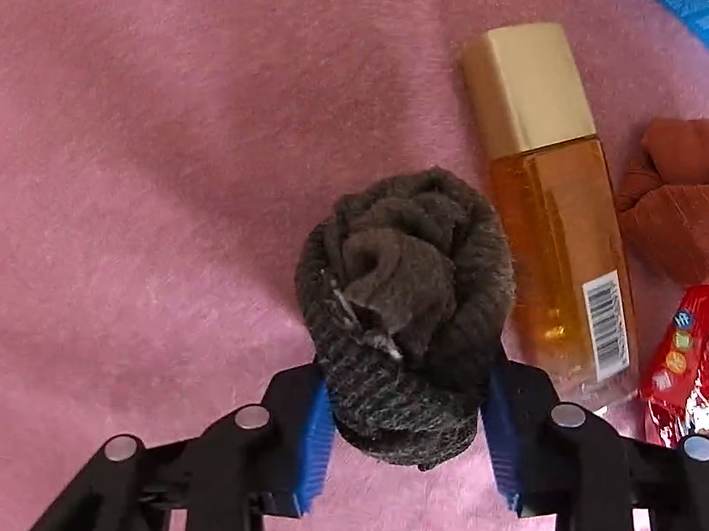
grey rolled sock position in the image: column 403, row 310
